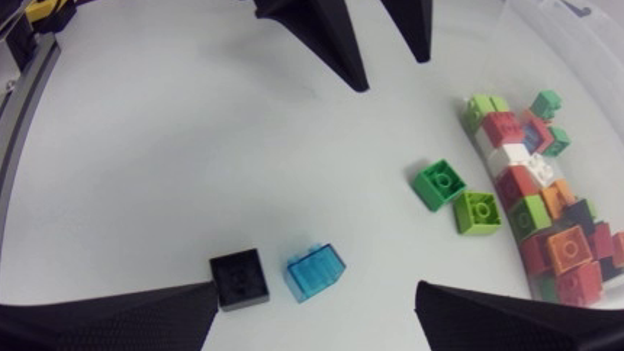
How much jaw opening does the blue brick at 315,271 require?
Probably around 2.4 centimeters.
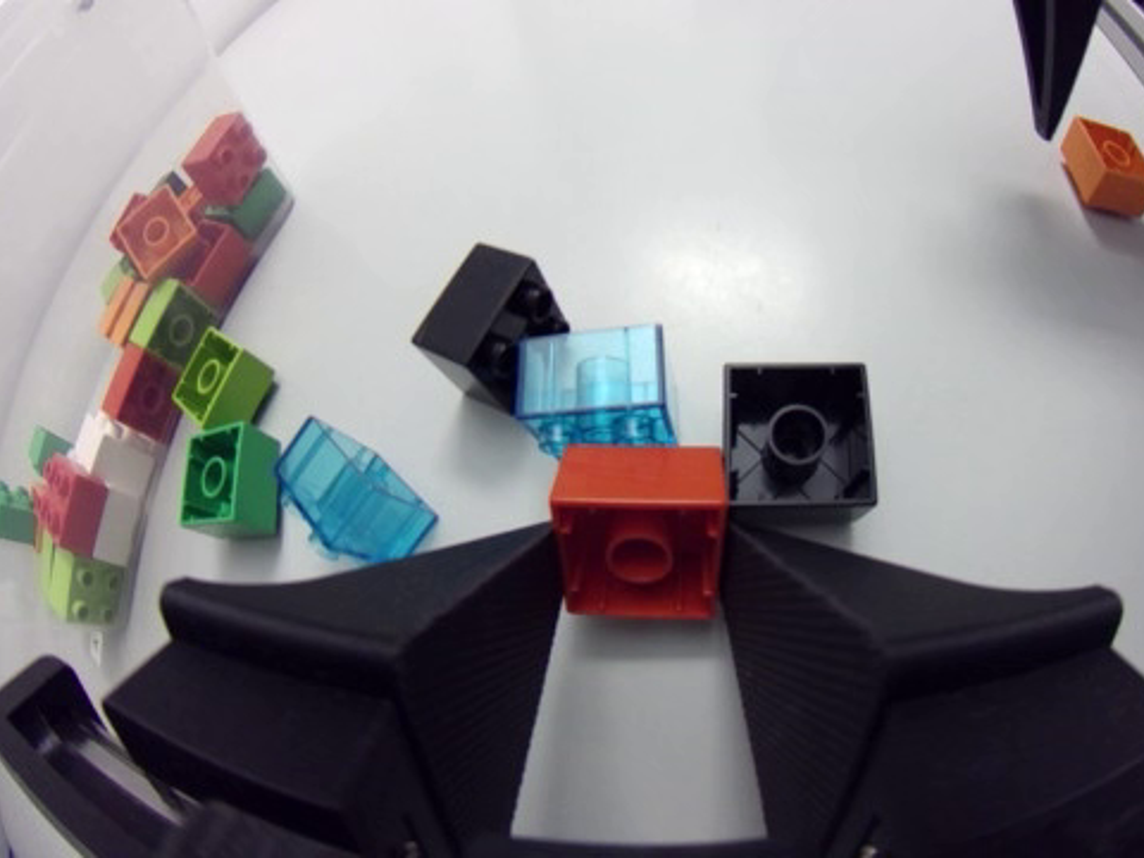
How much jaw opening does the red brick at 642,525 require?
Probably around 3.1 centimeters.
